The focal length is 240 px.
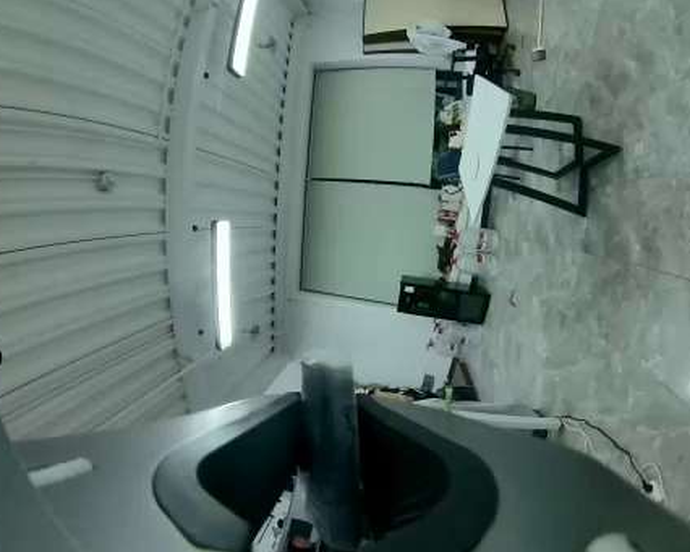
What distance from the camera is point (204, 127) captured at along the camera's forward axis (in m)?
1.970

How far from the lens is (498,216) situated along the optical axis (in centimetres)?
287.5

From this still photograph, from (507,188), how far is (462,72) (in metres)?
2.903

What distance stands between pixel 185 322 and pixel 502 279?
338.2 cm

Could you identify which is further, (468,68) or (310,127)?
(310,127)

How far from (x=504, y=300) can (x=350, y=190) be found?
2.675 m

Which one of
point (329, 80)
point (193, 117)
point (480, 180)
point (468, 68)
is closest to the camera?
point (480, 180)

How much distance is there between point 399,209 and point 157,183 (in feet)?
10.239

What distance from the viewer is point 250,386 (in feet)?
10.903

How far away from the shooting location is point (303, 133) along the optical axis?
3.523 meters

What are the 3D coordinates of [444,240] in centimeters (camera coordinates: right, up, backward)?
(151.5, 54.2, -356.9)

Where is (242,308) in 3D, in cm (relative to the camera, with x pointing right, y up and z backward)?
(-140.7, -44.5, -316.2)

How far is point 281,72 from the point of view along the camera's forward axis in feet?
9.938

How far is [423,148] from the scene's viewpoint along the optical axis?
333.8 centimetres

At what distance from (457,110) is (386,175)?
1472mm

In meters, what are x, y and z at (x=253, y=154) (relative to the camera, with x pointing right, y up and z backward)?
(-1.180, 1.592, -2.871)

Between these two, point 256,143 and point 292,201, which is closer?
point 256,143

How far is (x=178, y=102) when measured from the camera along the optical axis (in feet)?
4.946

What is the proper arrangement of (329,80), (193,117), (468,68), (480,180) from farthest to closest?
(329,80)
(468,68)
(193,117)
(480,180)

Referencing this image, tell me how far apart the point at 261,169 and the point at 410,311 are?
2.796 m

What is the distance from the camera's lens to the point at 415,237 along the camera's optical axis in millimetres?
3672

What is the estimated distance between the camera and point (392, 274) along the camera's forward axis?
3860mm

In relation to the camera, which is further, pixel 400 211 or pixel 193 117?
pixel 400 211
